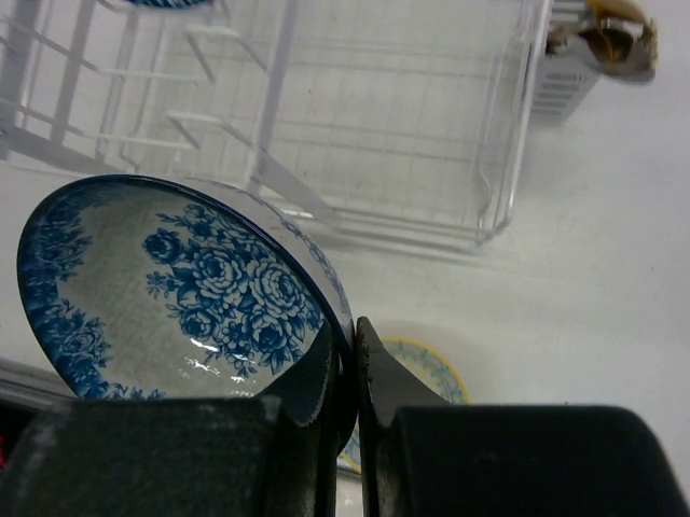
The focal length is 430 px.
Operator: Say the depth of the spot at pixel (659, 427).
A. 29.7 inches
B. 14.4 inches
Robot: B.
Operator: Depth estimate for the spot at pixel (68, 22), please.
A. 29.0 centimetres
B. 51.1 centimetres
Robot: B.
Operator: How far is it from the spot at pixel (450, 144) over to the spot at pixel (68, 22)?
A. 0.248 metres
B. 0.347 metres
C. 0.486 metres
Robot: C.
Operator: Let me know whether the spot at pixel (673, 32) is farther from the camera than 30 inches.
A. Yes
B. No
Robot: B.
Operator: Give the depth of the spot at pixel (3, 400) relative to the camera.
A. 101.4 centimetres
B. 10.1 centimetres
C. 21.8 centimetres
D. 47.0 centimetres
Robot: D.
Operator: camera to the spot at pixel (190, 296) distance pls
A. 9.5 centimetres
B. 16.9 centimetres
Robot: B.
